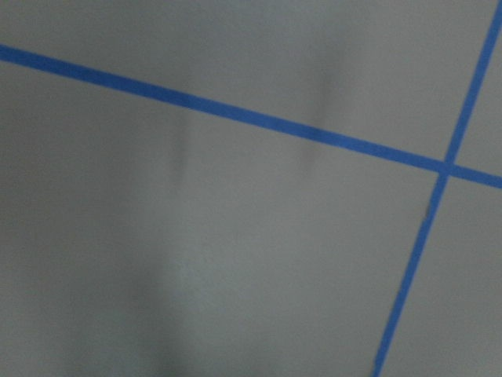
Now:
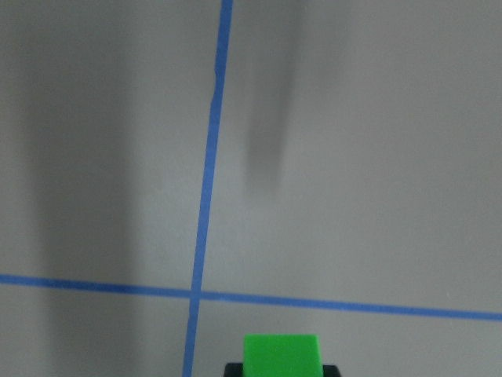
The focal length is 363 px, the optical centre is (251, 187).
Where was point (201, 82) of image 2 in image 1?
[360, 365]
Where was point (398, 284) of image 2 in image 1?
out of view
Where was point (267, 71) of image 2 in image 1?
[423, 356]
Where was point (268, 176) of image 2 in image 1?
out of view
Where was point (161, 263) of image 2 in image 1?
out of view
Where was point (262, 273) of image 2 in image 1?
out of view
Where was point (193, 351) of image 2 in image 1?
out of view
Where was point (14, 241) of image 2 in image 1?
out of view
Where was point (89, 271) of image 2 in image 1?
out of view
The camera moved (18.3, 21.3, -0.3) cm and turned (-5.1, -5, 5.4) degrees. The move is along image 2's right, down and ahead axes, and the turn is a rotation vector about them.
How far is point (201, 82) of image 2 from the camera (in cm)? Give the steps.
Match in image 1: (360, 365)
Lens distortion: small
Corrected for the turn = (360, 365) rotated by (5.1, 5, -5.4) degrees = (406, 319)
Parallax in y = 319 − 82 = 237 px
Pixels from centre = 319 − 187 = 132 px
Depth = (focal length × move down − pixels from centre × move ahead) ÷ parallax = (363 × 21.3 − 132 × (-0.3)) ÷ 237 = (7731.9 − (-39.6)) ÷ 237 = 7771.5 ÷ 237 = 32.8 cm
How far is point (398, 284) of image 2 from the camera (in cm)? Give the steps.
Match in image 1: out of view, so can't triangulate
Depth by eye ≈ 39.9 cm
